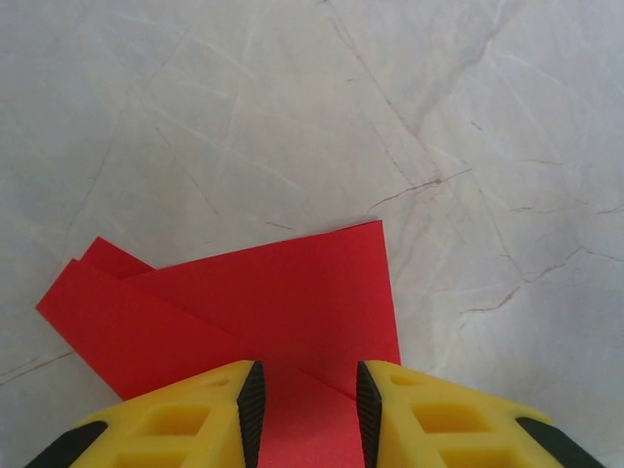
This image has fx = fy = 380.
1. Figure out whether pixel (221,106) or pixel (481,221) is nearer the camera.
pixel (221,106)
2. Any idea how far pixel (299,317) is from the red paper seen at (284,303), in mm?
6
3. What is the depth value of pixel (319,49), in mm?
94
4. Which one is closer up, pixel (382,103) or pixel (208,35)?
pixel (208,35)
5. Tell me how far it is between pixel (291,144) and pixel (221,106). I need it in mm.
18
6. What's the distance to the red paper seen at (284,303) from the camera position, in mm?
95
